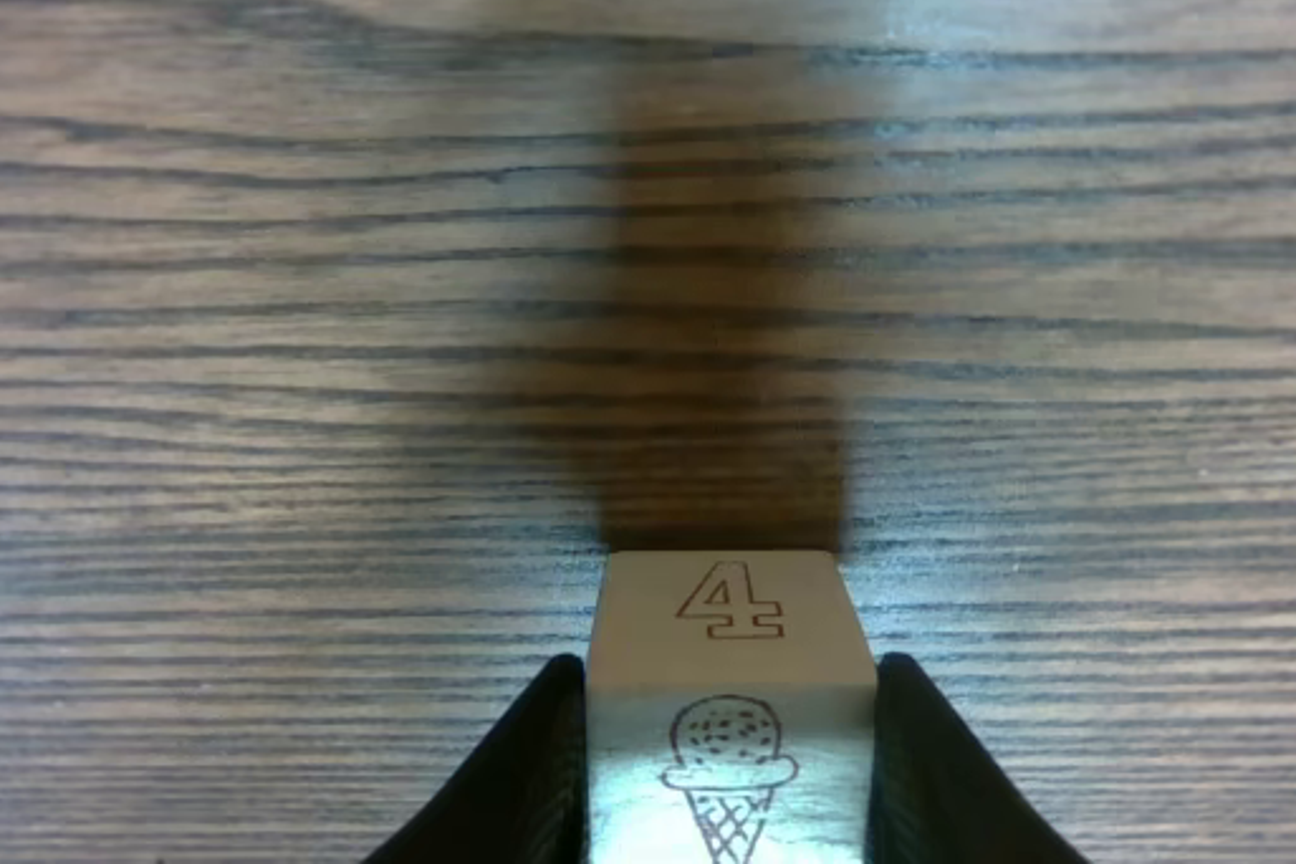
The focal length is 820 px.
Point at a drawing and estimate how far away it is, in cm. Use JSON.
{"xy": [731, 766], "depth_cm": 8.5}
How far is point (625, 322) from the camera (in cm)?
10.1
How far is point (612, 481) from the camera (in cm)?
10.9
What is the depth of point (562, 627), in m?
0.117
